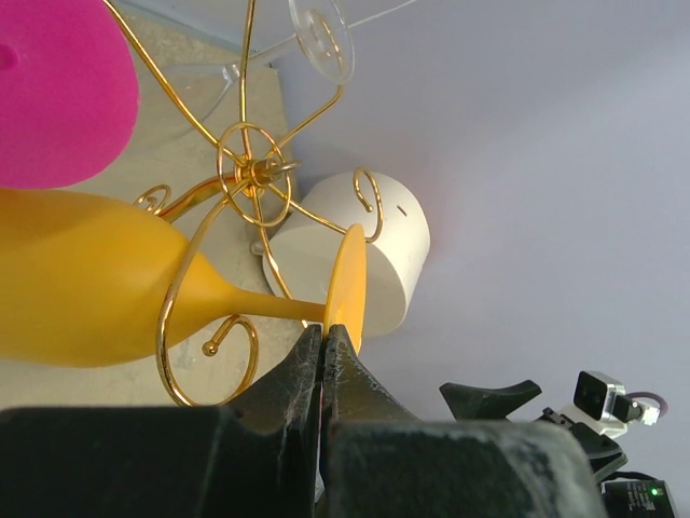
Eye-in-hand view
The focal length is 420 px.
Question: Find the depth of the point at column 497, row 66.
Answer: 674 millimetres

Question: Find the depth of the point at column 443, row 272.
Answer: 779 millimetres

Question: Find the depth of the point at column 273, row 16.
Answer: 674 millimetres

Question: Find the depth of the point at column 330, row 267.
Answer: 631 millimetres

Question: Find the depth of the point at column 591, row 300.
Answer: 672 millimetres

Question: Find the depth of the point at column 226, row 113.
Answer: 675 millimetres

